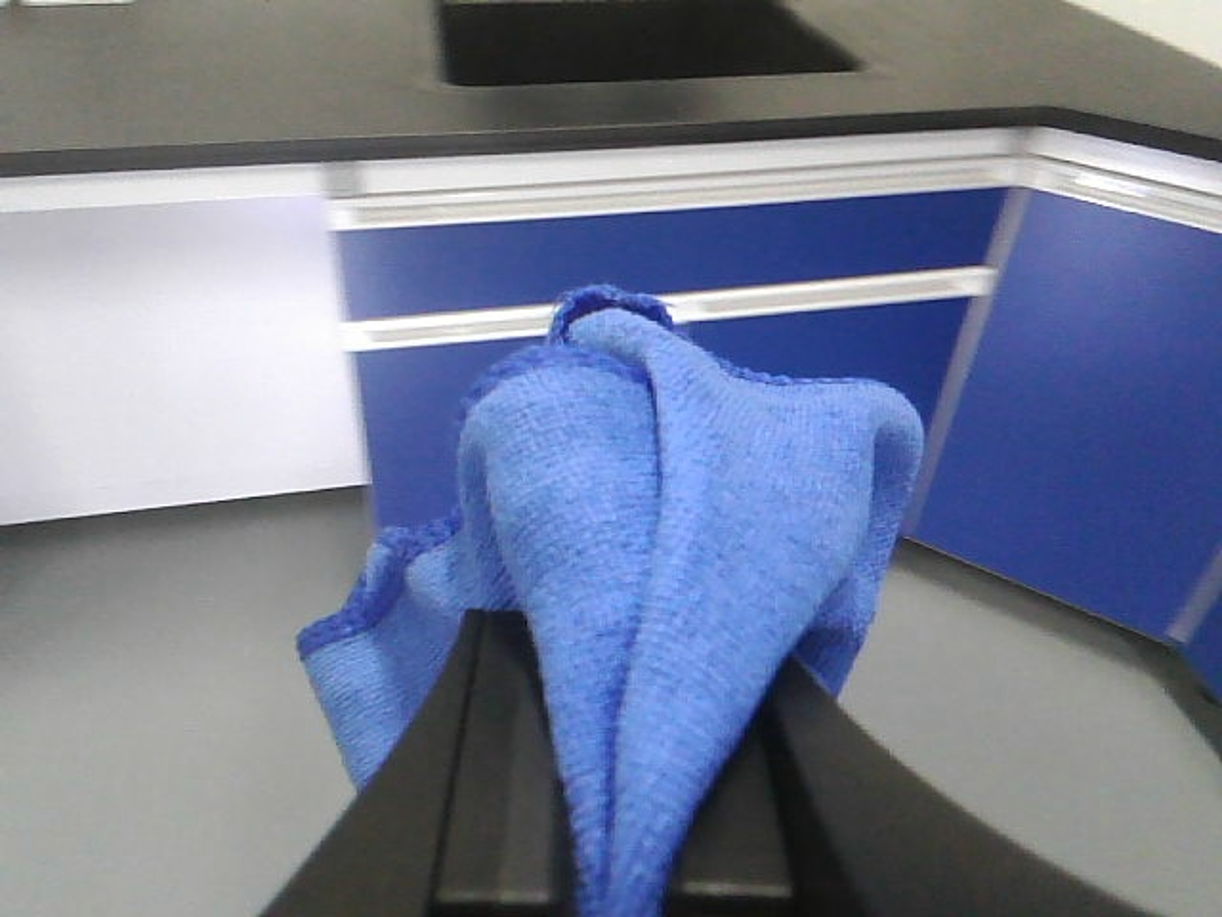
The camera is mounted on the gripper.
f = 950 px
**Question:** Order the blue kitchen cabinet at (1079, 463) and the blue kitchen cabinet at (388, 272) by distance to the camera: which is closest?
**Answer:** the blue kitchen cabinet at (388, 272)

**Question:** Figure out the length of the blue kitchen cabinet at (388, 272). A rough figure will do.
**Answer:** 75 cm

